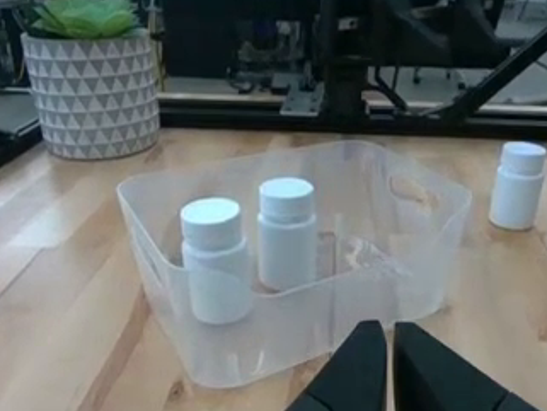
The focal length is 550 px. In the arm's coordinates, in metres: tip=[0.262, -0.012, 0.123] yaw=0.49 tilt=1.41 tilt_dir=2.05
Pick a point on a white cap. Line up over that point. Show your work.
White cap: pixel (210, 219)
Spot straight below the gripper: below the image
Gap right in the image ≈ -0.082 m
Gap up in the image ≈ 0.198 m
Image right, in the arm's axes = (cos(yaw), sin(yaw)) = (cos(0.49), sin(0.49)) = (0.882, 0.471)
Image up, in the arm's axes = (-sin(yaw), cos(yaw)) = (-0.471, 0.882)
Move = gap right * image right + gap up * image up = -0.082 * (0.882, 0.471) + 0.198 * (-0.471, 0.882) = (-0.166, 0.136) m
Target = tip + move = (0.262, -0.012) + (-0.166, 0.136) = (0.096, 0.124) m
Length of the move = sqrt((-0.166)^2 + 0.136^2) = 0.215 m
Lined up to begin with (within 0.02 m)? 0.215 >= 0.02, so no
